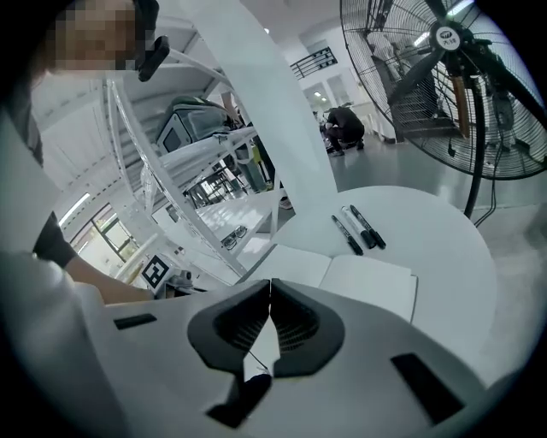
> Which has the lower depth value, the surface at column 276, row 244 or the surface at column 281, row 263?
A) the surface at column 281, row 263
B) the surface at column 276, row 244
A
> Kindly provide the distance between the surface at column 303, row 161 and the surface at column 371, row 140.
A) 411.7 centimeters
B) 274.0 centimeters
B
> Work out which of the surface at column 290, row 324 and the surface at column 371, row 140 is closer to the camera.
A) the surface at column 371, row 140
B) the surface at column 290, row 324
B
> Which of the surface at column 303, row 161 and the surface at column 162, row 169 is at the greater distance from the camera?
A) the surface at column 303, row 161
B) the surface at column 162, row 169
A
> How far does the surface at column 276, row 244 sit from the surface at column 347, row 126?
A) 229.3 centimeters
B) 418.5 centimeters
C) 763.9 centimeters
A
> Let me know the depth of the surface at column 347, row 126.
A) 253.9 centimeters
B) 104.8 centimeters
C) 163.1 centimeters
C
> How far is the surface at column 290, row 324 to the surface at column 162, row 169?
A) 41.5 centimeters
B) 19.9 centimeters
C) 60.0 centimeters
D) 28.7 centimeters
A
